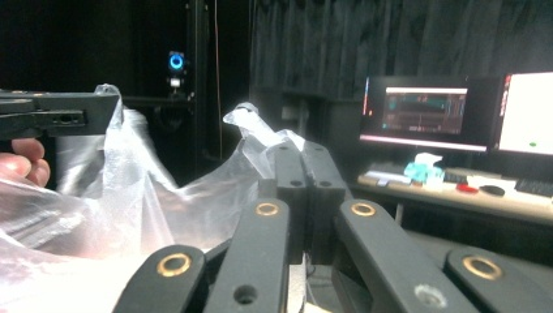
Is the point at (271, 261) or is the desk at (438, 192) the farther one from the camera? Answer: the desk at (438, 192)
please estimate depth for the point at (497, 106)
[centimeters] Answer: 121.6 cm
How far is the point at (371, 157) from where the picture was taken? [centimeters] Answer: 183.0 cm
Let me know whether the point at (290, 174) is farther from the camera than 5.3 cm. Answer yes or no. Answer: yes
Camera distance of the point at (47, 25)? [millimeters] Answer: 1029 mm
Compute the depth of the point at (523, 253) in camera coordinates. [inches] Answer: 53.4 in
